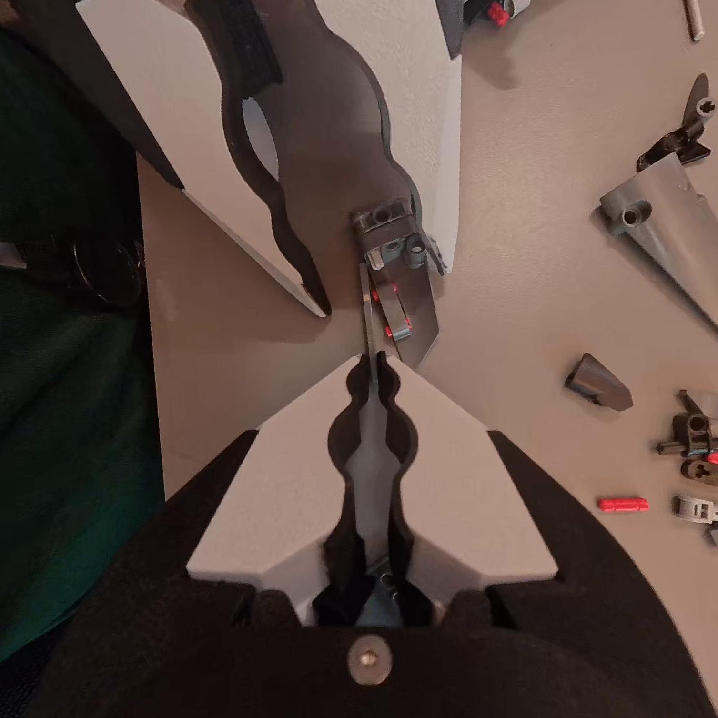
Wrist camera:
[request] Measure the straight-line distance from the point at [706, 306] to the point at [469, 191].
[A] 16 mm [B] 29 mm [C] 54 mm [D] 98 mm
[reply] [D]
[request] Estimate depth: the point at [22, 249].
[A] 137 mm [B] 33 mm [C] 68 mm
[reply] [A]
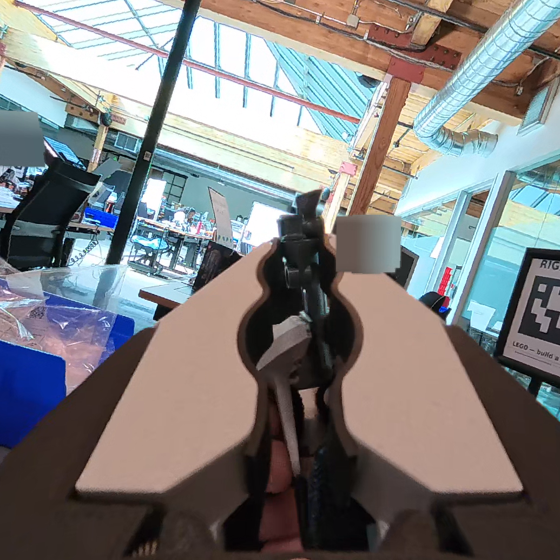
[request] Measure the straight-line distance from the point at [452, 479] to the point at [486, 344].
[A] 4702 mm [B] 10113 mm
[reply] [A]
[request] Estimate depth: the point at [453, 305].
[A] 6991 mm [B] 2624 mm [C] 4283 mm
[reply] [C]
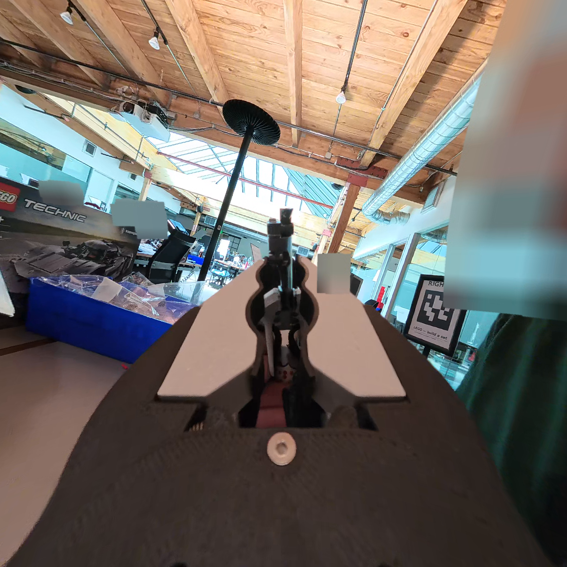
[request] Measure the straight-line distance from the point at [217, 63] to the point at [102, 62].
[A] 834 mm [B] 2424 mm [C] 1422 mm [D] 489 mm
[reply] [B]
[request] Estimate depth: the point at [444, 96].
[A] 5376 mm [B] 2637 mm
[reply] [B]
